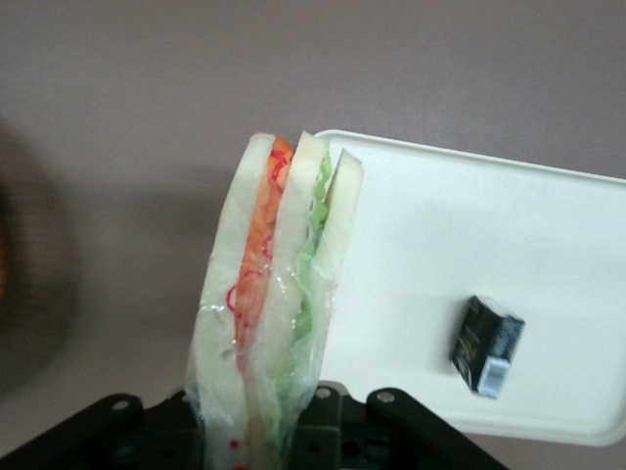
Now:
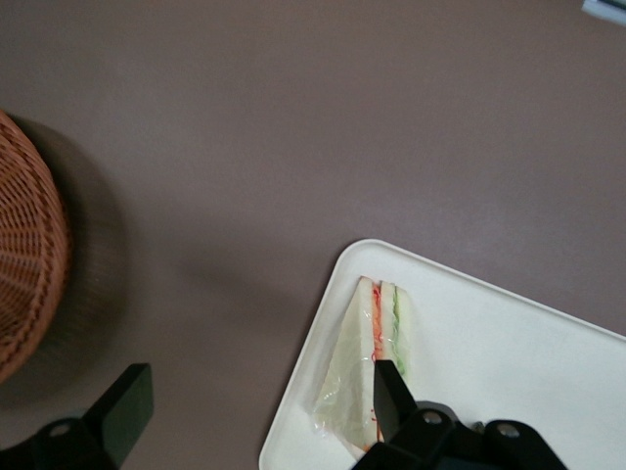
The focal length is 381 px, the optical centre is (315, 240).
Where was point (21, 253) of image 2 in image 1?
out of view
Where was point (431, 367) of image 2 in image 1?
[416, 253]
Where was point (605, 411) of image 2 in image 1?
[591, 255]
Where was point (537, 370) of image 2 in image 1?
[522, 231]
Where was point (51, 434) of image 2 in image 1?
on the gripper
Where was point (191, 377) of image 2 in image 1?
[174, 322]
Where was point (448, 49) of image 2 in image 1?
out of view
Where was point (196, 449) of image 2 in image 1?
hidden
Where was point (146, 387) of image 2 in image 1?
on the gripper
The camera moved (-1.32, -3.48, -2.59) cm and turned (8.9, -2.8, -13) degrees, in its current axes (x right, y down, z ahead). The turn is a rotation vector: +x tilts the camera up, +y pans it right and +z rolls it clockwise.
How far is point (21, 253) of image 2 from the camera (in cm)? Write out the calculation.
Same point in image 1: out of view, so can't triangulate
Estimated depth ≈ 36.9 cm
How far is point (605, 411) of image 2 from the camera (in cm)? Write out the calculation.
Same point in image 1: (591, 255)
Lens distortion: small
With the camera's turn undone = (591, 255) rotated by (-8.9, 2.8, 13) degrees = (612, 385)
Disparity in y = 385 - 411 = -26 px
Pixels from centre = 385 - 240 = 145 px
Depth = (focal length * move down - pixels from centre * move ahead) / disparity = (381 * (-3.48) - 145 * (-2.59)) / (-26) = (-1325.88 - (-375.55)) / (-26) = -950.33 / (-26) = 36.6 cm
